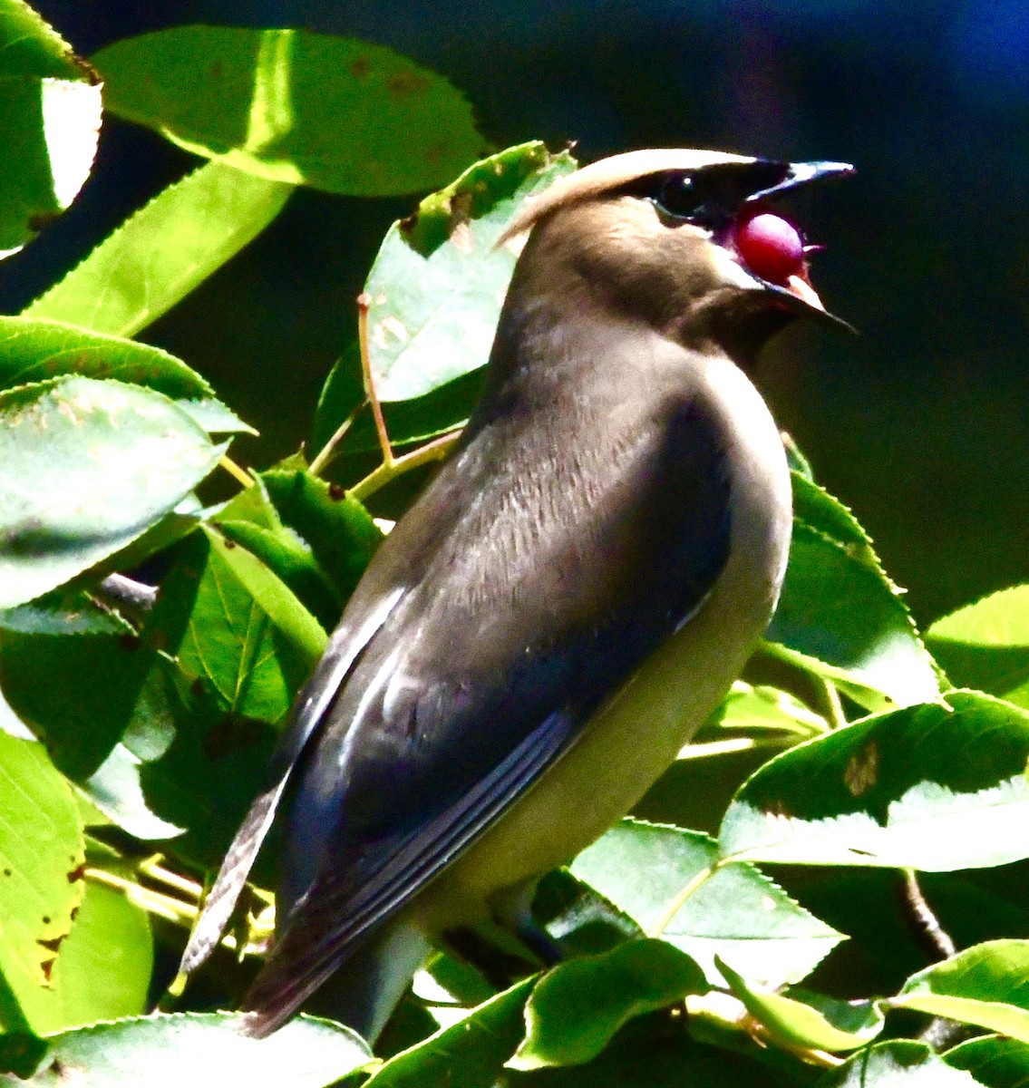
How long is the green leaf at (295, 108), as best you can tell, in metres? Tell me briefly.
About 0.051 m.
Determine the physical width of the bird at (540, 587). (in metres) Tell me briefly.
0.047 m
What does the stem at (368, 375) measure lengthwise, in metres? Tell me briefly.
0.022 m or so.
